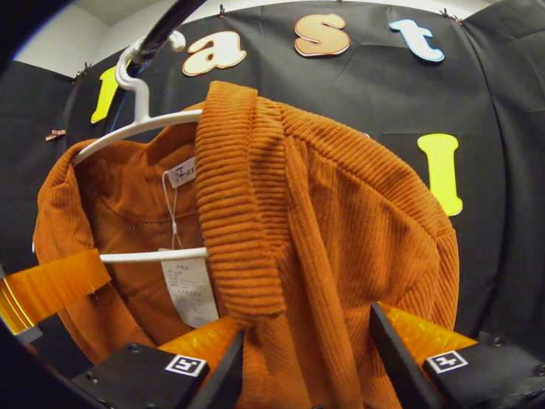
- I'm checking: pixel x=178, y=150 further than 20cm from the camera? Write 1 for yes and 0 for no.
- 0
- What's the range from the camera to pixel x=483, y=283? Round it.
- ~57cm
- From pixel x=245, y=102, how far is pixel x=291, y=130? Round it.
- ~3cm
- Estimate how far from the lens pixel x=291, y=130 is. Round it.
- ~12cm
